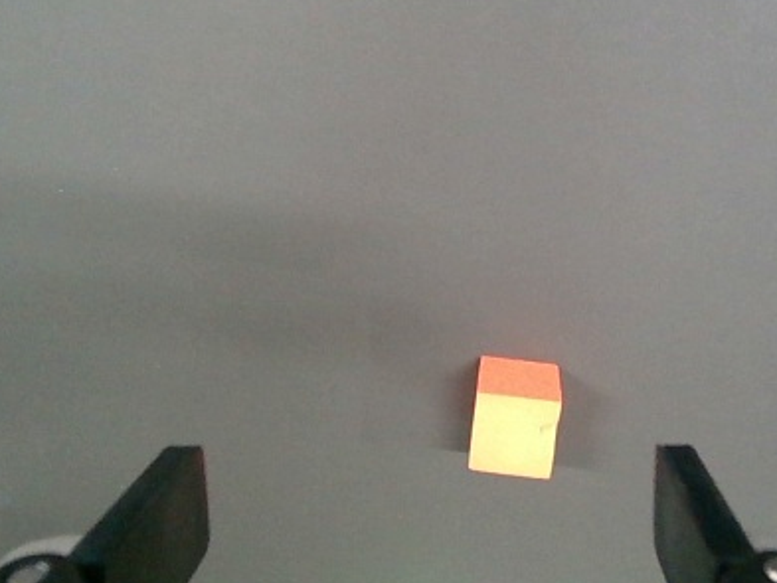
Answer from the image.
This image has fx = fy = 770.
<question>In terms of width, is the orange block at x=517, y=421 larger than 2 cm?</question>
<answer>yes</answer>
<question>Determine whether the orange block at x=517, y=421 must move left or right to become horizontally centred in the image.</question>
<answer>left</answer>
